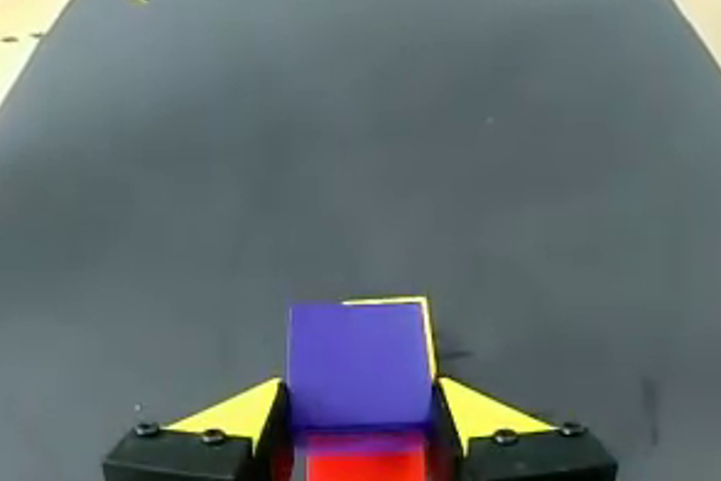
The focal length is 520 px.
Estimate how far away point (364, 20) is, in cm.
43.2
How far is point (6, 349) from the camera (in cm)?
24.8
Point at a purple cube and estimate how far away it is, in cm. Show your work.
Location: (359, 376)
Opposite edges: (287, 368), (427, 365)
Span in the image = √((427 − 287)² + (368 − 365)²) = 140 px
True span ≈ 3.0 cm
Depth = focal length × true span ÷ span in the image = 520 × 3.0 ÷ 140 = 11.1 cm
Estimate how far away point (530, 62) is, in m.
0.399
